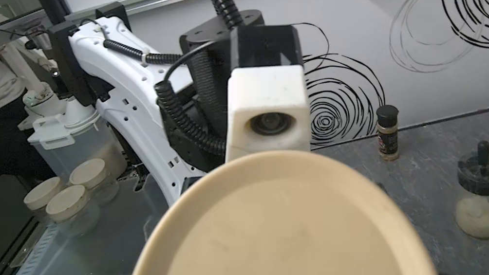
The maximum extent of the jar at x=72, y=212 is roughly 9.9cm.
